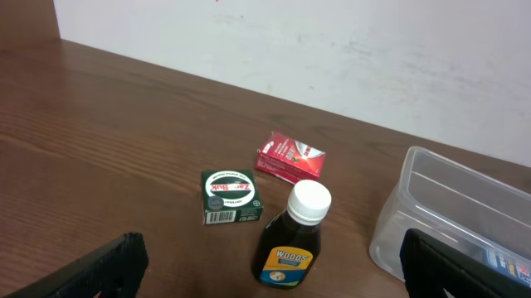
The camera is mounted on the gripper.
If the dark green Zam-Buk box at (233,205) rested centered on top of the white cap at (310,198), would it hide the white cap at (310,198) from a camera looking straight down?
yes

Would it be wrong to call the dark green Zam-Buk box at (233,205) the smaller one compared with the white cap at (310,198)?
yes

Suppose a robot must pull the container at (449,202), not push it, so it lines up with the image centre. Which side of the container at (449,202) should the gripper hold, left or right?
left

